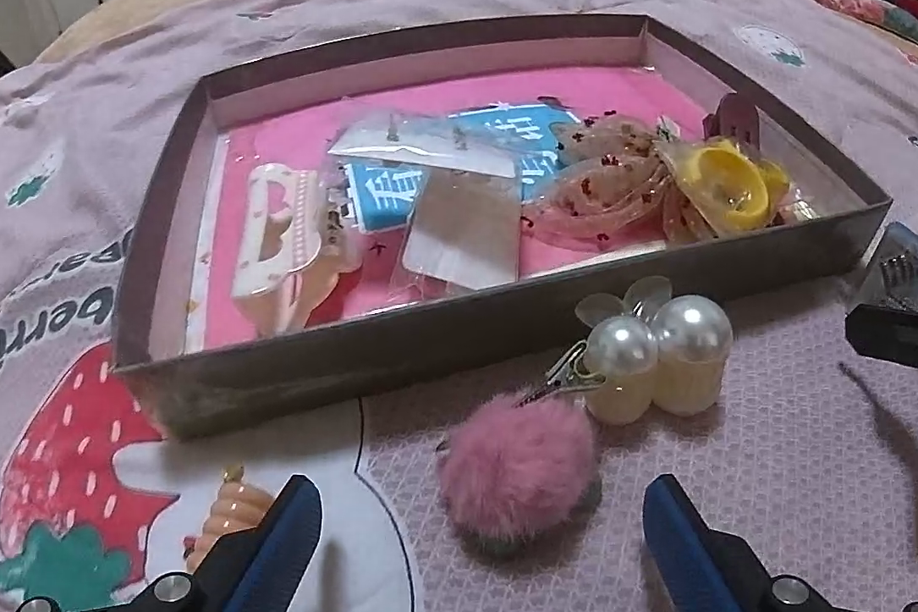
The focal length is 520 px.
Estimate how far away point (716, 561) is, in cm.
8.0
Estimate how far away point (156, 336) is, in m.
0.155
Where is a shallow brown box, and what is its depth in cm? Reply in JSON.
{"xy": [237, 385], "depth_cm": 13.7}
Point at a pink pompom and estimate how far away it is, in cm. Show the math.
Position in the image: (514, 473)
Opposite edges: (440, 462), (594, 474)
Apparent size = √((594 − 440)² + (474 − 462)²) = 154 px
Real size ≈ 3.6 cm
Depth = focal length × real size ÷ apparent size = 520 × 3.6 ÷ 154 = 12.2 cm
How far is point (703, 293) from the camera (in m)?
0.167
